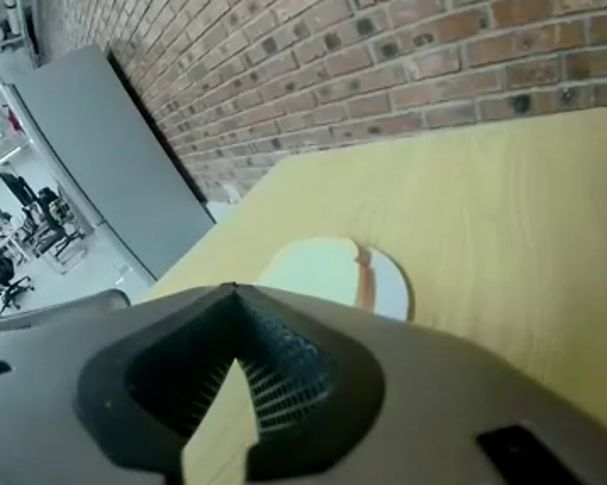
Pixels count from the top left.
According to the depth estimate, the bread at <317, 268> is 28.5 cm from the camera.
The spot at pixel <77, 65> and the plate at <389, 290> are 161.5 cm apart.
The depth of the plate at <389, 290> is 23.5 cm.
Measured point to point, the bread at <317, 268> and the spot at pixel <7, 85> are 154.2 cm apart.
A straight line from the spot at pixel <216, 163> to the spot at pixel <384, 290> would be 118.0 cm long.
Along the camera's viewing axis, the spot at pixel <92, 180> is 100.1 cm out.
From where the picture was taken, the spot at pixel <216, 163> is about 121.0 cm away.
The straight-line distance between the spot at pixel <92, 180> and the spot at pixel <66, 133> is 28.6 cm.
